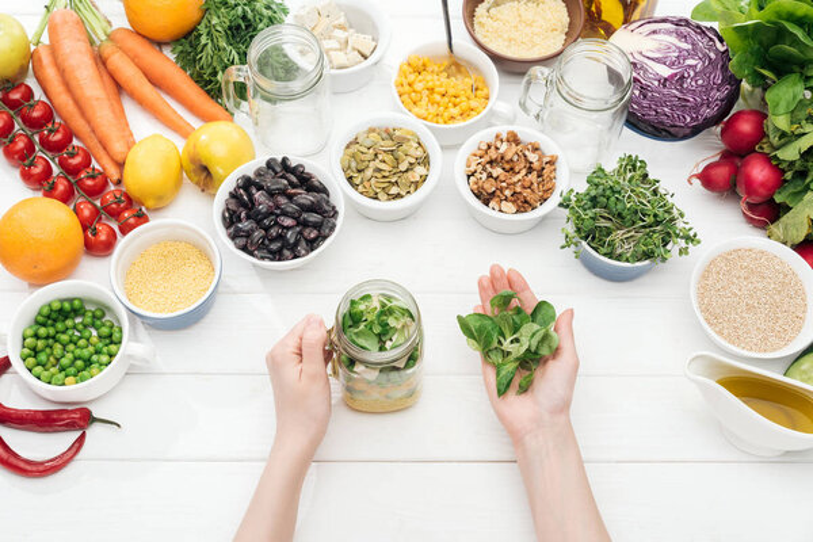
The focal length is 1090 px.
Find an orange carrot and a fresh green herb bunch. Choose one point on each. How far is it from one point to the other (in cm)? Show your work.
Orange carrot: pixel (86, 80), depth ≈ 110.0 cm
Fresh green herb bunch: pixel (626, 216), depth ≈ 99.9 cm
Offset across the image ≈ 54.4 cm
Depth offset = 110.0 − 99.9 = 10.1 cm
Distance = √(offset across the image² + depth offset²) = √(54.4² + 10.1²) = 55.3 cm
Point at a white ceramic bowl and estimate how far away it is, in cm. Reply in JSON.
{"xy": [249, 171], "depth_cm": 104.1}
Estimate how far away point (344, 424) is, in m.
0.98
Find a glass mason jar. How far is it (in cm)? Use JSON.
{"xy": [581, 99], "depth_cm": 104.8}
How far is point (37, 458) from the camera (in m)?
0.95
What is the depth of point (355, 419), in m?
0.98
